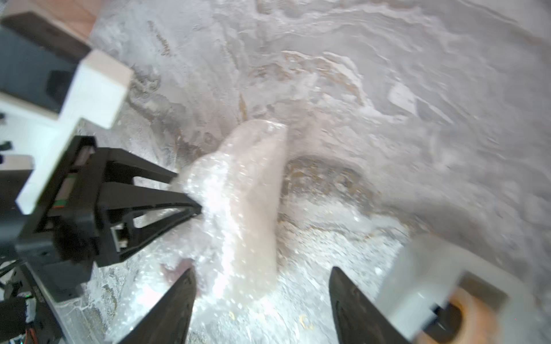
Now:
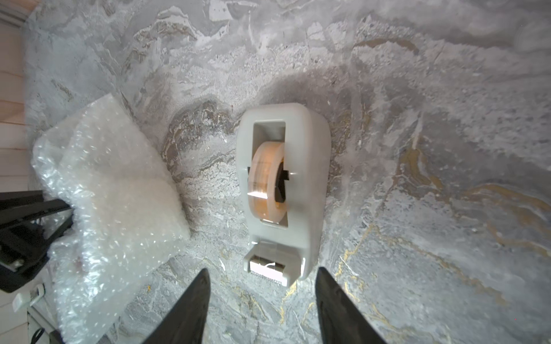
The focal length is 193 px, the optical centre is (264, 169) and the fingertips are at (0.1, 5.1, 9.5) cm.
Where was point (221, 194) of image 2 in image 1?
[327, 265]
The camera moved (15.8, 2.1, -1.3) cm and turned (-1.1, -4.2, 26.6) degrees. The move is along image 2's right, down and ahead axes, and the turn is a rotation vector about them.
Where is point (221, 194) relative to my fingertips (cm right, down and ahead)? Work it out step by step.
Match in image 1: (327, 265)
Lens distortion: small
With the camera's turn undone = (327, 265) rotated by (1.1, 4.2, -26.6) degrees = (379, 221)
Disparity in x = 379 - 221 = 158 px
Pixels from centre = 379 - 264 = 115 px
Depth = (focal length * move right - pixels from centre * move ahead) / disparity = (193 * 15.8 - 115 * (-1.3)) / 158 = (3049.4 - (-149.5)) / 158 = 3198.9 / 158 = 20.2 cm
Right of the camera ~ -4.5 cm
Down from the camera ~ 2.4 cm
Offset = (right, down, depth) - fingertips = (-4.5, 2.4, 20.2) - (0.1, 5.1, 9.5) = (-4.6, -2.7, 10.7) cm
Would closing now pinch that exact spot? no
